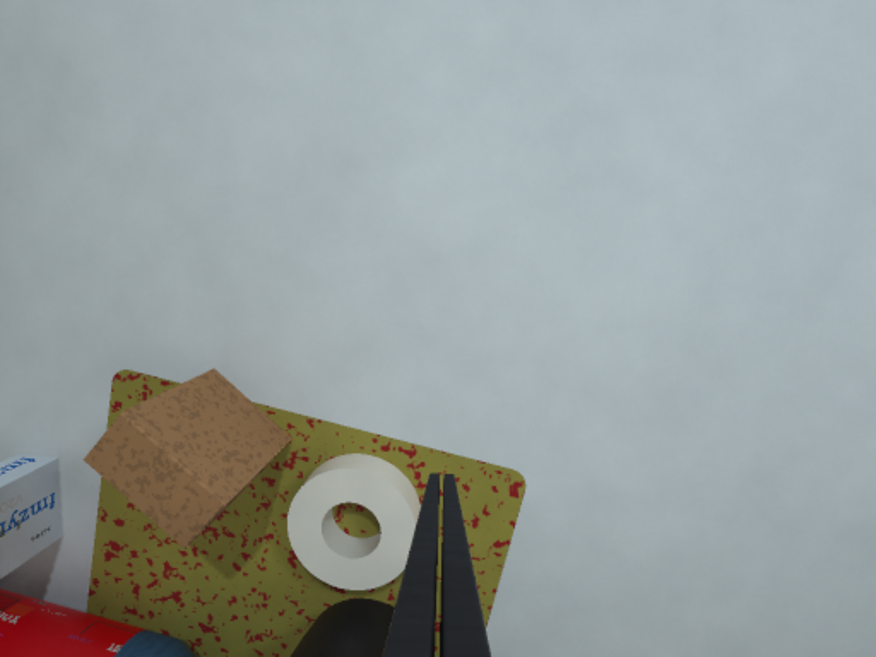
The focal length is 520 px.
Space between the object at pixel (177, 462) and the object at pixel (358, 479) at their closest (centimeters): 2.1
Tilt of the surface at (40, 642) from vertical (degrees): 16
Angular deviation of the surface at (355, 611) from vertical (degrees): 8
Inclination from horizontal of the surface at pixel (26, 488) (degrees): 90
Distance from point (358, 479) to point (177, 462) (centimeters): 8.8
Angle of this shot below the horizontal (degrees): 79
